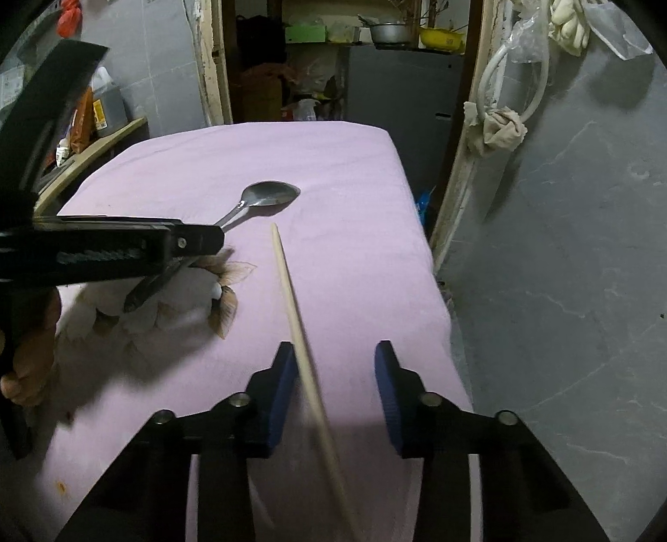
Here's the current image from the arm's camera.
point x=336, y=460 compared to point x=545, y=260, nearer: point x=336, y=460
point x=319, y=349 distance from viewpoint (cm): 12.4
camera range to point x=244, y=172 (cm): 23.7
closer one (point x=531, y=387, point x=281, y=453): point x=281, y=453
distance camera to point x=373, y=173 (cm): 24.3
